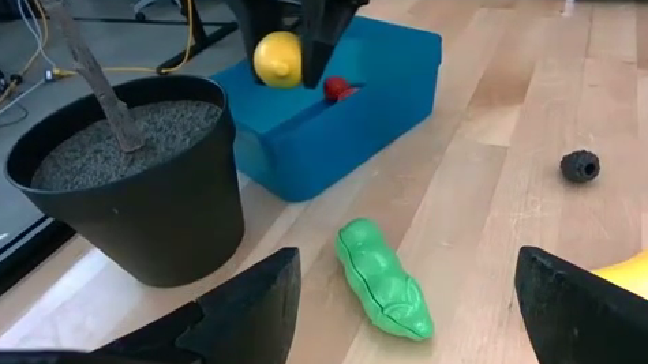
distance from camera to the point at (x=394, y=122): 361 millimeters
the point at (x=534, y=276) range from camera: 92 millimeters
camera-to-point at (x=228, y=175) distance: 275 millimeters
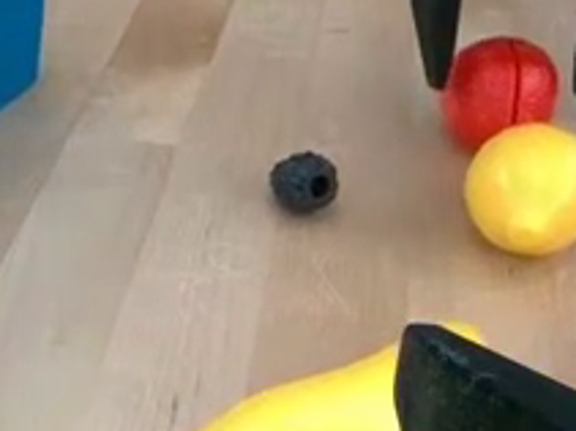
distance from camera to the point at (x=186, y=315): 294 millimeters
the point at (x=506, y=17) range from camera: 480 millimeters
camera-to-point at (x=116, y=295) distance: 296 millimeters
